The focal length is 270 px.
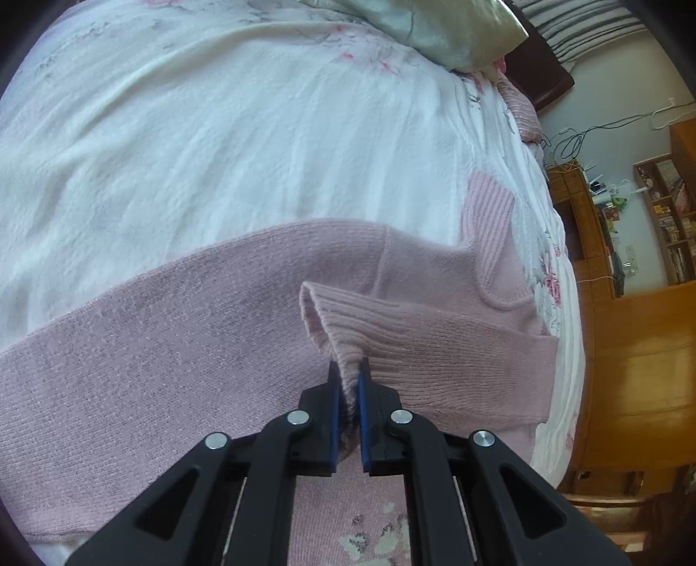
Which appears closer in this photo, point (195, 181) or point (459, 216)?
point (195, 181)

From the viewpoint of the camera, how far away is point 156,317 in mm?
112

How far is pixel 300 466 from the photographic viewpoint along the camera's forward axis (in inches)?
2.58

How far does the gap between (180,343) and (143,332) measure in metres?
0.022

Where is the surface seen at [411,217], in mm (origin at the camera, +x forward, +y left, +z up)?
(234, -59, 72)

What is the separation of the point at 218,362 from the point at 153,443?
63 mm

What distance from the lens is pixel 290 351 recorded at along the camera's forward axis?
15.2 cm

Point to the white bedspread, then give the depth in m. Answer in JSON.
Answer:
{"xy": [217, 143], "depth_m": 0.148}

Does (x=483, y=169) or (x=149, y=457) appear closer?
(x=149, y=457)

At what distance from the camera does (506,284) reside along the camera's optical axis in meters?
0.292

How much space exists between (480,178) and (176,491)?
1.221ft

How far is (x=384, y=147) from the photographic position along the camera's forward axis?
9.21 inches

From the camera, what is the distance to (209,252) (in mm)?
132

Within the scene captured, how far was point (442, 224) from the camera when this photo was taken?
0.254 meters

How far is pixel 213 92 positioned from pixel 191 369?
20.4cm

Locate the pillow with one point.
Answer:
(434, 30)

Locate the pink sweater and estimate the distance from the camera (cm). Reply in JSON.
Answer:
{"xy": [174, 348], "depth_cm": 11.6}

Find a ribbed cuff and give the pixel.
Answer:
(348, 321)

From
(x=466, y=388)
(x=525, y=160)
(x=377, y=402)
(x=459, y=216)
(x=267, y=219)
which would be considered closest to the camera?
(x=377, y=402)

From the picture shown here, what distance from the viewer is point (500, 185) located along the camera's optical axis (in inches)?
10.98

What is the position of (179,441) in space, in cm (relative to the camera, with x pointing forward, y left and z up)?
(10.7, 9.0, -7.9)
